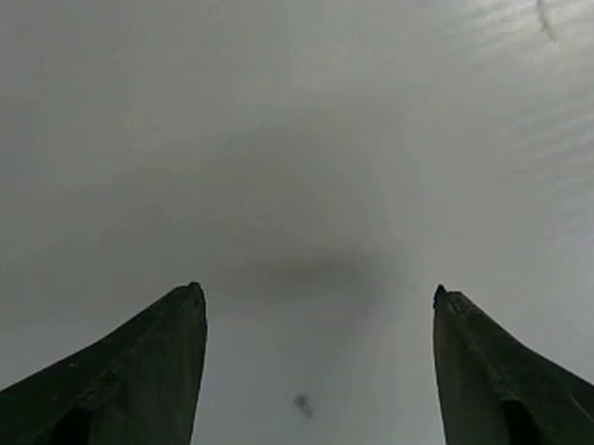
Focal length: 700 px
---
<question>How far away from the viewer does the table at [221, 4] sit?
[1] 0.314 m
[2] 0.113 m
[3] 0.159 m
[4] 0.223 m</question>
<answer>[3]</answer>
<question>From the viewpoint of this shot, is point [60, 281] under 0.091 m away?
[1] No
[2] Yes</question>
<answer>[1]</answer>
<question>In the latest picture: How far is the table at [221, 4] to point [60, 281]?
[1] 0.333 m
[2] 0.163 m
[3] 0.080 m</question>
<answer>[3]</answer>
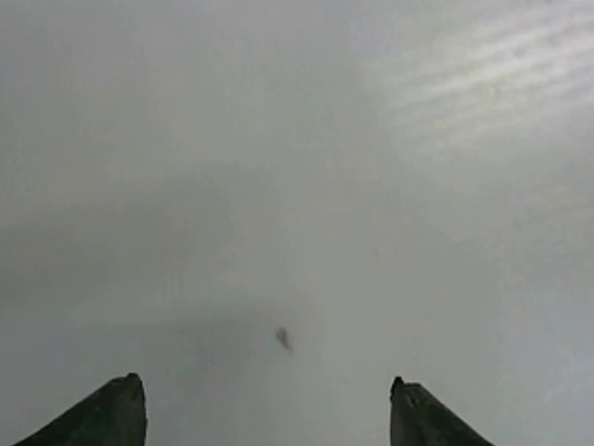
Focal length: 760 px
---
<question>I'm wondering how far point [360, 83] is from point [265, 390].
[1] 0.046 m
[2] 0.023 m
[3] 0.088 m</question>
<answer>[3]</answer>
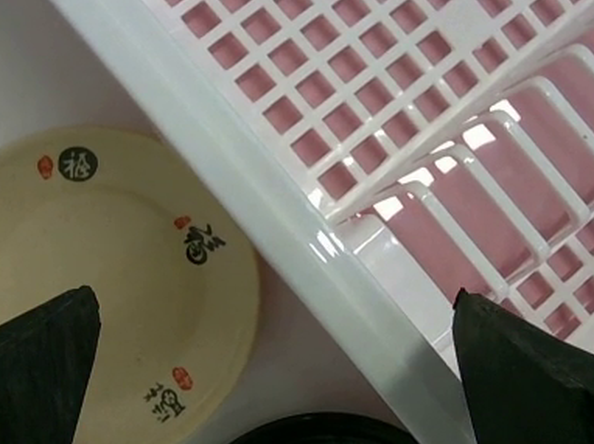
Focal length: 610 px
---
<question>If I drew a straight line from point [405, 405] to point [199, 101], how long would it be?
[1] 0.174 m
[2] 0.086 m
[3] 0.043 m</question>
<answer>[2]</answer>
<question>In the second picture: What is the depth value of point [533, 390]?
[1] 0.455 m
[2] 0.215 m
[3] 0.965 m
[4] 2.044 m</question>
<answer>[2]</answer>
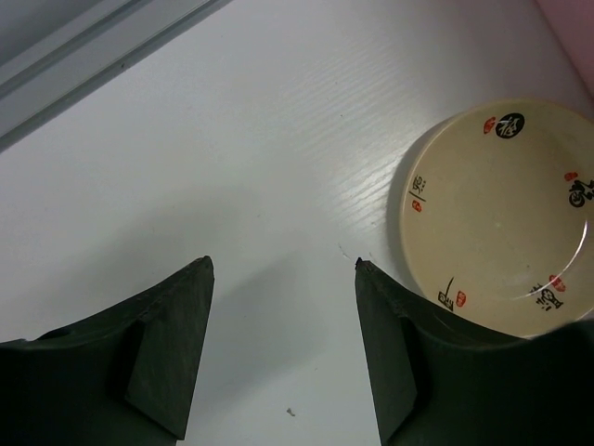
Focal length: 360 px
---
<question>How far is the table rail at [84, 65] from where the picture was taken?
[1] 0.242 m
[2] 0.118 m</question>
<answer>[1]</answer>
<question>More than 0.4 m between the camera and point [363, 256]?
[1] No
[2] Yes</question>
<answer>[1]</answer>
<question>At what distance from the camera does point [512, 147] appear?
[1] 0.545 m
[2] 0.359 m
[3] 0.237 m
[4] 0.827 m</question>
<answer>[3]</answer>
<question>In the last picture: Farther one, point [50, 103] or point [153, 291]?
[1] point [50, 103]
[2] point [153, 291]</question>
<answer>[1]</answer>
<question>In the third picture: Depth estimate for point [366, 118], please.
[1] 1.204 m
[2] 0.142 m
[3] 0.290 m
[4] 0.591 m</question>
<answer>[3]</answer>
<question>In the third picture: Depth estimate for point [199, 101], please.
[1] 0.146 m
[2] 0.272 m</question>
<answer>[1]</answer>
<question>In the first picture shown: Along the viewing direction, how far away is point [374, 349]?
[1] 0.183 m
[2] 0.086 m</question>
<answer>[1]</answer>
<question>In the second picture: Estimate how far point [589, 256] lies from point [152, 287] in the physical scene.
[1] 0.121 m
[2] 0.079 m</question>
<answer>[1]</answer>
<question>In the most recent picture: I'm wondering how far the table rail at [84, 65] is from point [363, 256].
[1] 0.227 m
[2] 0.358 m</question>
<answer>[1]</answer>
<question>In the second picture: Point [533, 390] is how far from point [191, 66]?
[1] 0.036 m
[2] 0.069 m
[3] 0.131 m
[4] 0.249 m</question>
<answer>[3]</answer>
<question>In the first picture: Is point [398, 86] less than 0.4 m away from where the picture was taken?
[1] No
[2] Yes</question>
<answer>[2]</answer>
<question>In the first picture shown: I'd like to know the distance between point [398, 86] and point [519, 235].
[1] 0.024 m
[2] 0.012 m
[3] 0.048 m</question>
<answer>[3]</answer>
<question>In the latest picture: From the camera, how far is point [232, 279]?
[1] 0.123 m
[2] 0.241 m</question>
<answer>[2]</answer>
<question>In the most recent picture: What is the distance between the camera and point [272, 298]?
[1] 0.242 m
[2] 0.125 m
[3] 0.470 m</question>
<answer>[1]</answer>
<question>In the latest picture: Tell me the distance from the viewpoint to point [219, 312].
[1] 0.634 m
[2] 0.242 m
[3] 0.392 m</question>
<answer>[2]</answer>
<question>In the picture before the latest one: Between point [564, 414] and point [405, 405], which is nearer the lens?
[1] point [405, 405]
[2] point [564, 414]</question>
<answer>[2]</answer>
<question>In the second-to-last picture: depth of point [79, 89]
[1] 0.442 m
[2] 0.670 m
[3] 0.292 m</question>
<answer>[3]</answer>
